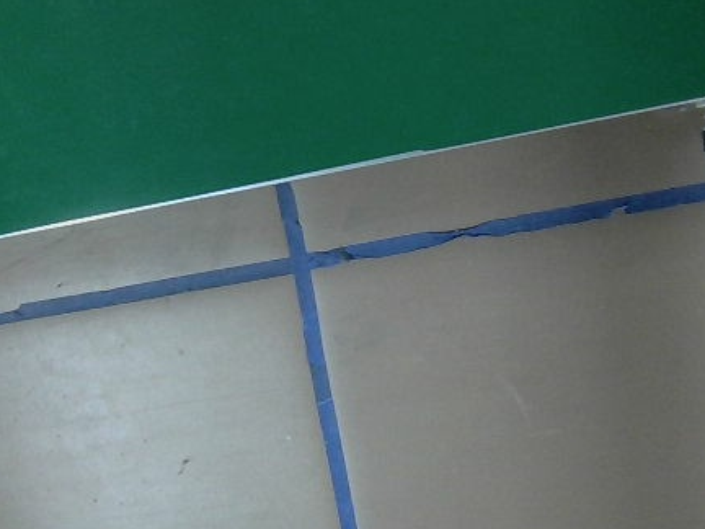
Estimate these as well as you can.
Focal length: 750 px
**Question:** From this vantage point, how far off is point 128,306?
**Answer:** 45.2 cm

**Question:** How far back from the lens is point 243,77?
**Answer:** 35.8 cm

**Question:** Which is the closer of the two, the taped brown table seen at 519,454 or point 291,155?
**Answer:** point 291,155

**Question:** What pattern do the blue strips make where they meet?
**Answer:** a cross

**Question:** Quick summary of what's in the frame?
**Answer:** A tan surface with crossing strips of worn blue tape, with a plain green area with a pale edge filling the top of the view.

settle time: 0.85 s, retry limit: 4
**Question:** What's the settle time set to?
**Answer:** The settle time is 0.85 s.

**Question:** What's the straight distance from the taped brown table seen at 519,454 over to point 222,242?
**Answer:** 21.7 cm

